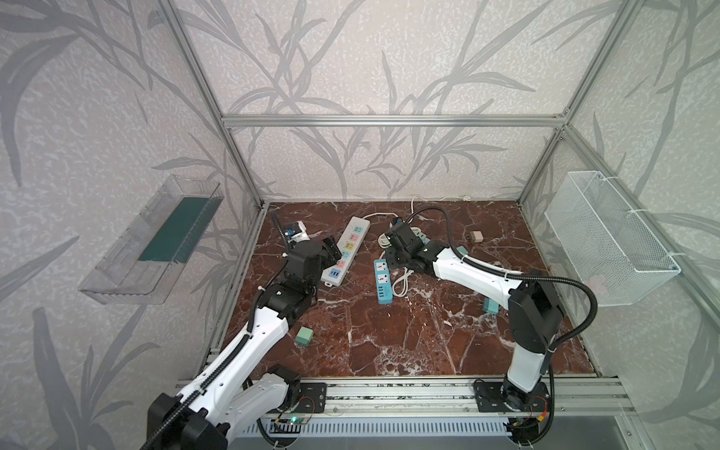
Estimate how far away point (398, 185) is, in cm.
123.8
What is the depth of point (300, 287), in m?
0.581
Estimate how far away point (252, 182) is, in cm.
118.8
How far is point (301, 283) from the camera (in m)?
0.574
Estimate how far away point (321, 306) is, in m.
0.937
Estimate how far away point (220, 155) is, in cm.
100.6
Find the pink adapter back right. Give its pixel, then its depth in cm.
(477, 237), 109.1 cm
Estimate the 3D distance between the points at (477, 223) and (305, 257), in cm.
84.3
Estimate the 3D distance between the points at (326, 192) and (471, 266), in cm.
85.2
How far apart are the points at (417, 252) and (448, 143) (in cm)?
60.0
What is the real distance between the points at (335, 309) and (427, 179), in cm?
66.7
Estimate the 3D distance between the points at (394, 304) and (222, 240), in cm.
66.9
